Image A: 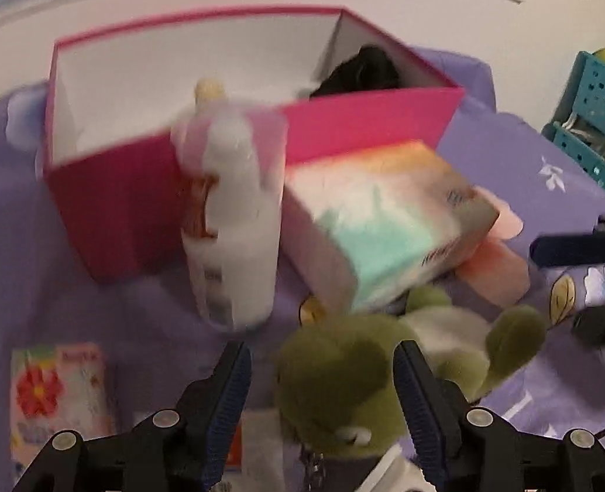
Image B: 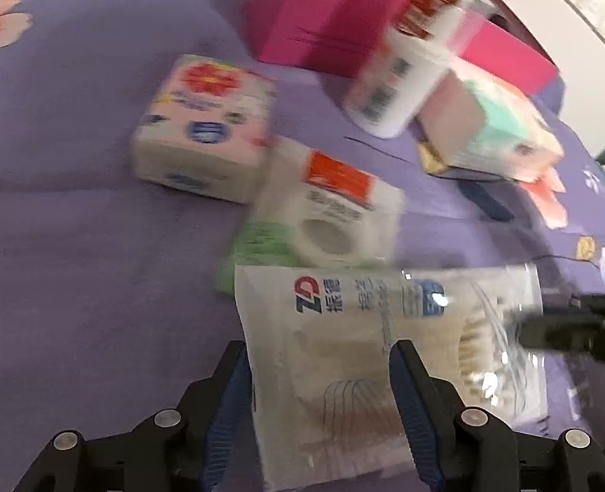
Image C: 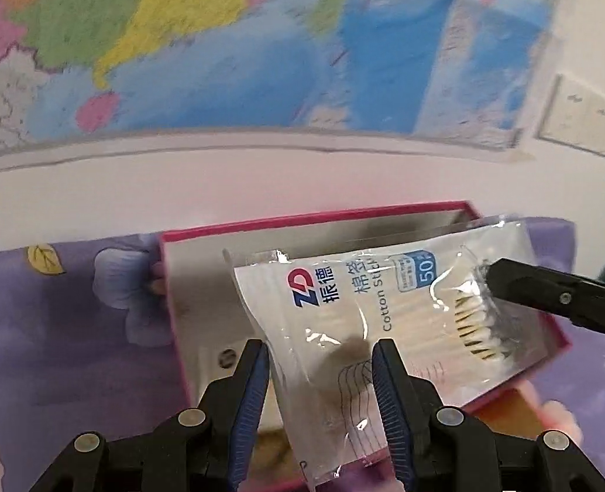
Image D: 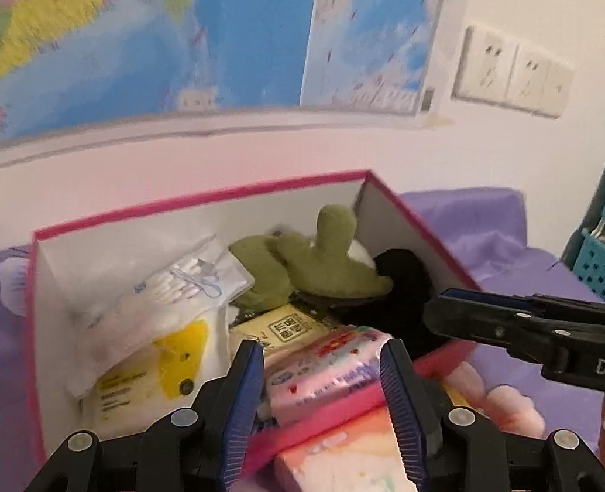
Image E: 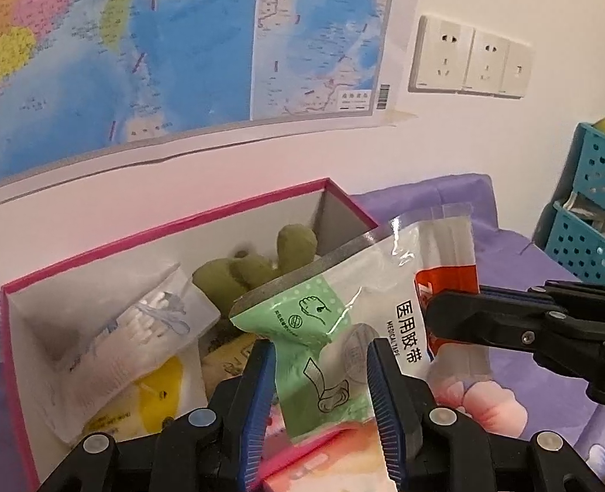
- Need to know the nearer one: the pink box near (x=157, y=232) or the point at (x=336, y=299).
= point at (x=336, y=299)
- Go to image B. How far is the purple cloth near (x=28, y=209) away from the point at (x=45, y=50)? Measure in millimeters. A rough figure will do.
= 127
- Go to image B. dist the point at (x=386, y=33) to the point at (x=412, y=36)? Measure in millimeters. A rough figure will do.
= 19
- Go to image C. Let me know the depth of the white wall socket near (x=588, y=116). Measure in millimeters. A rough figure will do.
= 331
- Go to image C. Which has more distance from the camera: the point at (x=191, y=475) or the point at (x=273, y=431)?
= point at (x=273, y=431)
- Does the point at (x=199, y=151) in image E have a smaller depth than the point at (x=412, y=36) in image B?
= nope
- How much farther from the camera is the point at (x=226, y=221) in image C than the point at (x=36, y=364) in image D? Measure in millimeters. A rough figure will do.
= 169
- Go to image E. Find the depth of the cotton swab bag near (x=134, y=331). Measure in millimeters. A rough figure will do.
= 217
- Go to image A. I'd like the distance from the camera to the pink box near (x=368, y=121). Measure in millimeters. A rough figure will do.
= 207
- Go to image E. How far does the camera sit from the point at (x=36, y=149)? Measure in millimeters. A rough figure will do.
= 202
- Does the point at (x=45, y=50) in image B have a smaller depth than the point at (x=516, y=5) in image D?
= yep
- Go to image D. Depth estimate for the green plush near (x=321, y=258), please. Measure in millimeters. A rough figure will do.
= 241
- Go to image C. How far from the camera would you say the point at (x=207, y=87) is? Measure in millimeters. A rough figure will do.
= 234
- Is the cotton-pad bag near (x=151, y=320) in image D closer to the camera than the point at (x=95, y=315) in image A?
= nope
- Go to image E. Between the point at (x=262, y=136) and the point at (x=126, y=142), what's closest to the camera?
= point at (x=126, y=142)
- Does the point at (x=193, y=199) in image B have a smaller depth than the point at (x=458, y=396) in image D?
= yep
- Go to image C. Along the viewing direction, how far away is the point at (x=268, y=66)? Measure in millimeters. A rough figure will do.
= 237
